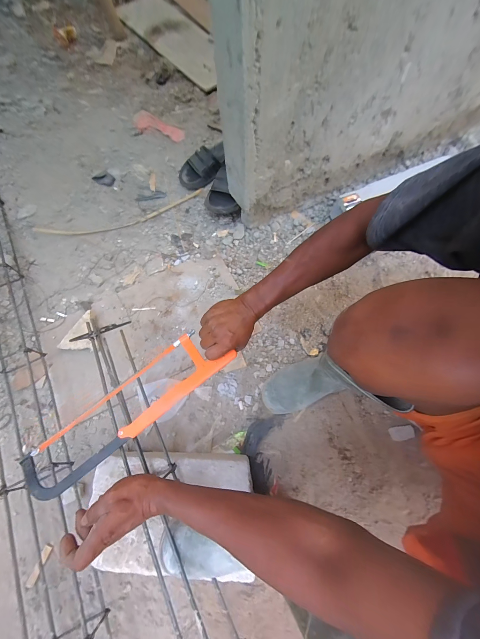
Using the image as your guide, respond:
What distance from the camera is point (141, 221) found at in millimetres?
833

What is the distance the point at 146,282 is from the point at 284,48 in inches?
24.10

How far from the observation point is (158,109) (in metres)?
0.989

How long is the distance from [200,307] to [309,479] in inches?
19.85

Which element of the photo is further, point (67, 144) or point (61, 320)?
point (67, 144)

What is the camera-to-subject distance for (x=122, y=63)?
1.123 meters

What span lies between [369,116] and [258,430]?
0.774 m

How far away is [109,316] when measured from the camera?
28.71 inches

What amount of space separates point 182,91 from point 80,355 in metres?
1.131

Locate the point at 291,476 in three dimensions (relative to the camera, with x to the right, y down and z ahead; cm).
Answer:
(11.5, 35.0, 54.8)

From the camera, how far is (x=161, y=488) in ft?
1.178

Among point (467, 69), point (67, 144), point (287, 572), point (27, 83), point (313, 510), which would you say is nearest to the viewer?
point (287, 572)

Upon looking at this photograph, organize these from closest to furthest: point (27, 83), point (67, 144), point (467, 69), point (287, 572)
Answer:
point (287, 572) → point (467, 69) → point (67, 144) → point (27, 83)

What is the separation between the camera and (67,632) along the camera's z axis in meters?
0.487

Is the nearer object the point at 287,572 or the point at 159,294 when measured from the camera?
the point at 287,572

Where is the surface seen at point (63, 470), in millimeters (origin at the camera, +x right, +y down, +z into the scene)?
(-413, 355, 576)

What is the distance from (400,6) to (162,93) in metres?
0.977

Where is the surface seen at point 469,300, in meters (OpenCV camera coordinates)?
(0.157, -0.013, 0.168)

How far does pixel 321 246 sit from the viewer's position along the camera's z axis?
1.287 ft

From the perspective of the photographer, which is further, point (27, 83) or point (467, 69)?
point (27, 83)

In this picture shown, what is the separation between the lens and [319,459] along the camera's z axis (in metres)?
0.556

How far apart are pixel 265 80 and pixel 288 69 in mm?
48

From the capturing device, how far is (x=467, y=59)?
0.519 m
